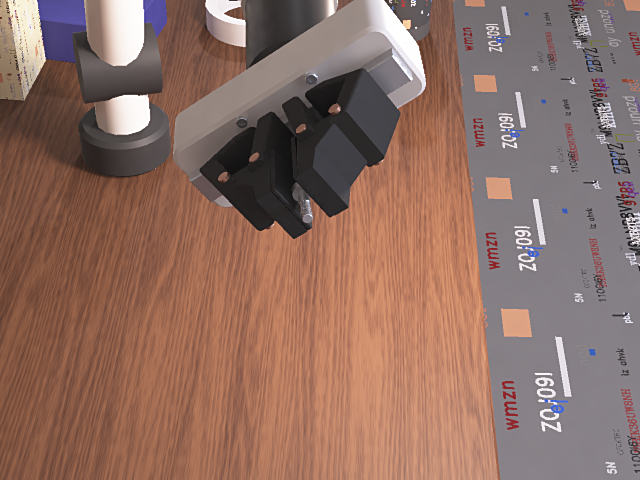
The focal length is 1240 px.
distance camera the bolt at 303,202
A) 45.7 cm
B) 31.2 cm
A

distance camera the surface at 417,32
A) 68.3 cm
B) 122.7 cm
B

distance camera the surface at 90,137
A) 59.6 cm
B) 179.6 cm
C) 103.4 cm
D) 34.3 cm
C

